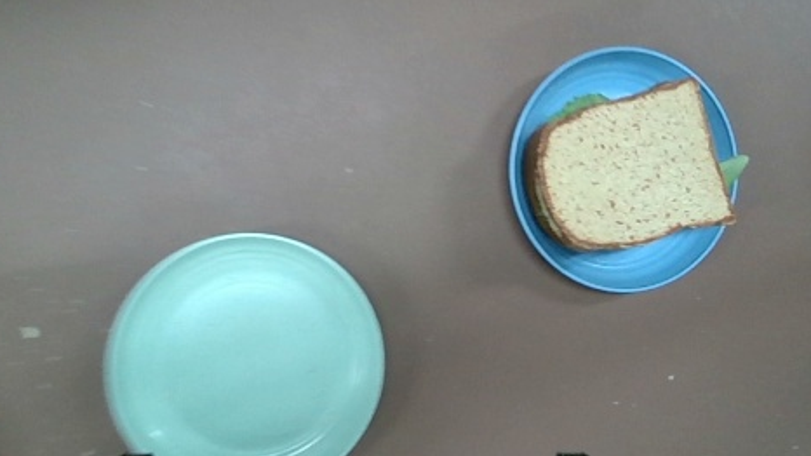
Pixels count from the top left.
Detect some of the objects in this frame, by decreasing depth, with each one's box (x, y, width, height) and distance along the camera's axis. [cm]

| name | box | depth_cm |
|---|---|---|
| blue plate | [508, 47, 228, 245] | 56.1 |
| sandwich | [524, 78, 223, 173] | 50.2 |

